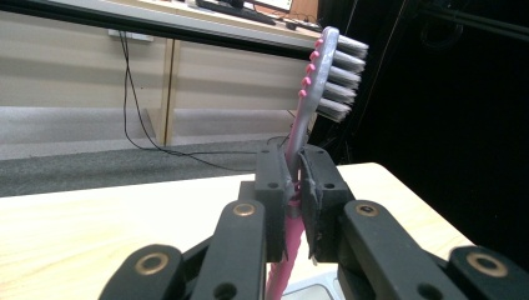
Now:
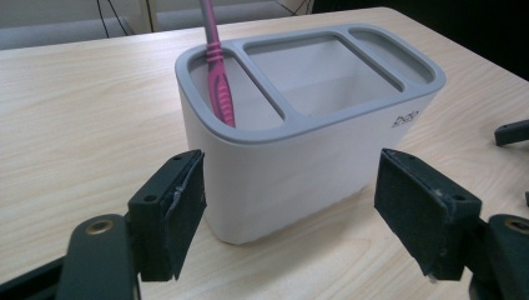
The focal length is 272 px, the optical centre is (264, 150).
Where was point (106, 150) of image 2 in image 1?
out of view
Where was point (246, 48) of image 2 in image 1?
out of view
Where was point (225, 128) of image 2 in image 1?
out of view
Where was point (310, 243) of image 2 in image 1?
out of view
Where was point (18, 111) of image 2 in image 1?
[23, 277]
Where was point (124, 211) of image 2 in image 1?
out of view
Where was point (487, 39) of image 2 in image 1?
[468, 182]
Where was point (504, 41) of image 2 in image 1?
[484, 188]
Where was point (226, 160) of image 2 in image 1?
out of view
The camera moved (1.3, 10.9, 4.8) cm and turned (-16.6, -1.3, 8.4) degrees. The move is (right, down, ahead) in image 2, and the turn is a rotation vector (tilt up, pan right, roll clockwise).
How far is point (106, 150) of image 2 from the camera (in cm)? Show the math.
Same point in image 1: out of view, so can't triangulate
Depth by eye: about 22.8 cm
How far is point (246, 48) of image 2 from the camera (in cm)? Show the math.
Same point in image 1: out of view, so can't triangulate
Depth by eye: about 15.4 cm
